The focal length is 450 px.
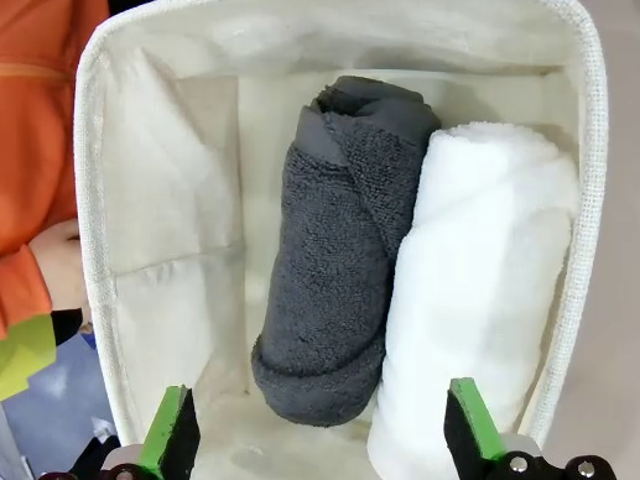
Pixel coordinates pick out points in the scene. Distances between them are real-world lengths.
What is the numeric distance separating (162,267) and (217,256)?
47 mm

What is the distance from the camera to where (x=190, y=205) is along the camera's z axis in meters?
0.266

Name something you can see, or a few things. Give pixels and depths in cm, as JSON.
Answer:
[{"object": "dark grey towel", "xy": [334, 250], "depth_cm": 22.1}, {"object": "white towel", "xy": [475, 300], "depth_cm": 18.3}]

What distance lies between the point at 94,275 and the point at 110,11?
0.346m

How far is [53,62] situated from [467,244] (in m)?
0.394

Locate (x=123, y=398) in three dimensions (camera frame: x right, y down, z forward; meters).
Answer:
(-0.115, 0.091, 0.232)

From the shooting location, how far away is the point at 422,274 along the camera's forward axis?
195mm

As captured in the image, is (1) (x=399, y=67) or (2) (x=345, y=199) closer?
(2) (x=345, y=199)

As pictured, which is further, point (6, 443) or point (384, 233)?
point (6, 443)

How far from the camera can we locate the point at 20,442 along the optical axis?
8.160 feet

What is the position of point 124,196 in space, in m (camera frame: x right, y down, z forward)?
(-0.103, -0.024, 0.222)

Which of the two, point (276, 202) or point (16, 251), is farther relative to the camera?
point (16, 251)

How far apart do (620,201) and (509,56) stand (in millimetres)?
114

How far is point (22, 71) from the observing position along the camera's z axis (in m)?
0.324

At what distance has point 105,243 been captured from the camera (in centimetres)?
21.5

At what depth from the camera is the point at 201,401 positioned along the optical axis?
0.956 feet

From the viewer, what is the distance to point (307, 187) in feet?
0.703

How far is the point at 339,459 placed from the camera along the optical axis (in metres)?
0.281
